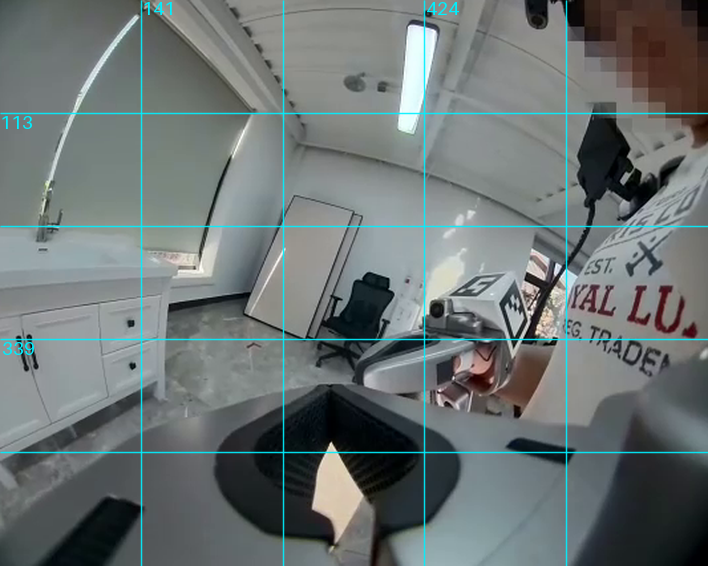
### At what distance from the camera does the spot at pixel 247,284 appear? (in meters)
3.07 m

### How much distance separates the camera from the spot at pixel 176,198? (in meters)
1.53 m

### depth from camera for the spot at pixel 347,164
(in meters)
2.99 m

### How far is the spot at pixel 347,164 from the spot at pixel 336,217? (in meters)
1.08 m

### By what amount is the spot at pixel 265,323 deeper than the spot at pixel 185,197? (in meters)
0.76 m

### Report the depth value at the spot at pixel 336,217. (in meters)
2.68 m

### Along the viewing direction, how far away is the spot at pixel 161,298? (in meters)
0.68 m

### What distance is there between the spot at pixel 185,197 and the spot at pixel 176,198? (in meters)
0.12 m

